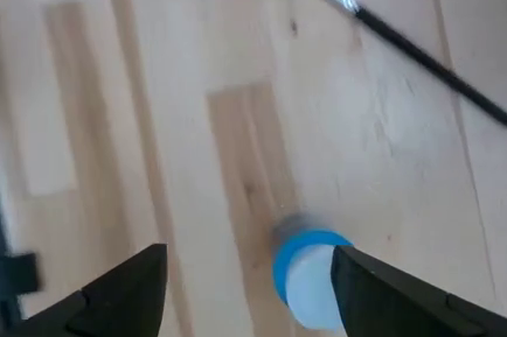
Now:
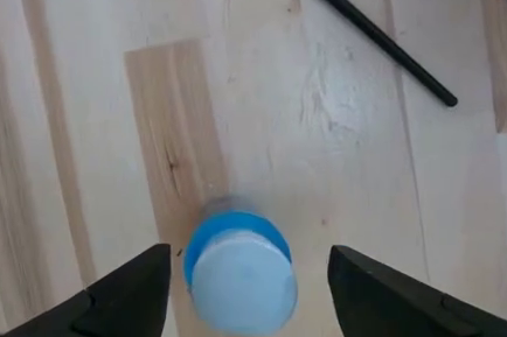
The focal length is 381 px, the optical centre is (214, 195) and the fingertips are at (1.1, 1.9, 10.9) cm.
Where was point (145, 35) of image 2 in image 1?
[223, 78]
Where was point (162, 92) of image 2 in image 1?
[239, 126]
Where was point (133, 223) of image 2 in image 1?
[216, 242]
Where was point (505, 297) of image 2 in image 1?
out of view
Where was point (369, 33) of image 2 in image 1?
[427, 65]
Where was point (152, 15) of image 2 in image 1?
[229, 61]
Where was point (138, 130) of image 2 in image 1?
[218, 160]
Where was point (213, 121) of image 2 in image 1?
[284, 150]
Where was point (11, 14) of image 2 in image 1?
[114, 72]
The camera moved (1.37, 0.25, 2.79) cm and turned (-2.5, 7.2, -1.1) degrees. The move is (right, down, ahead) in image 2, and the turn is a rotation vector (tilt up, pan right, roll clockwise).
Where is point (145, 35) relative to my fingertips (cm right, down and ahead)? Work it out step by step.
Same point in image 1: (223, 78)
Lens distortion: small
With the camera's turn undone = (223, 78) rotated by (2.5, -7.2, 1.1) degrees = (177, 59)
Disparity in x = 177 - 145 = 32 px
Pixels from centre = 177 - 214 = -37 px
Depth = (focal length * move right - pixels from centre * move ahead) / disparity = (381 * 1.37 - (-37) * 2.79) / 32 = (521.97 - (-103.23)) / 32 = 625.2 / 32 = 19.5 cm
Right of the camera = (x - centre x) * depth / focal length = (145 - 214) * 19.5 / 381 = -3.5 cm
Down from the camera = (y - centre y) * depth / focal length = (35 - 195) * 19.5 / 381 = -8.2 cm
Offset = (right, down, depth) - fingertips = (-3.5, -8.2, 19.5) - (1.1, 1.9, 10.9) = (-4.6, -10.1, 8.6) cm
Between the fingers? no
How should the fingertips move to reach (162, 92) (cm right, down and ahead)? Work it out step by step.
Same point in image 1: (239, 126)
Lens distortion: small
With the camera's turn undone = (239, 126) rotated by (2.5, -7.2, 1.1) degrees = (193, 109)
Disparity in x = 193 - 162 = 31 px
Pixels from centre = 193 - 214 = -21 px
Depth = (focal length * move right - pixels from centre * move ahead) / disparity = (381 * 1.37 - (-21) * 2.79) / 31 = (521.97 - (-58.59)) / 31 = 580.56 / 31 = 18.7 cm
Right of the camera = (x - centre x) * depth / focal length = (162 - 214) * 18.7 / 381 = -2.6 cm
Down from the camera = (y - centre y) * depth / focal length = (92 - 195) * 18.7 / 381 = -5.1 cm
Offset = (right, down, depth) - fingertips = (-2.6, -5.1, 18.7) - (1.1, 1.9, 10.9) = (-3.7, -7.0, 7.8) cm
Between the fingers? no
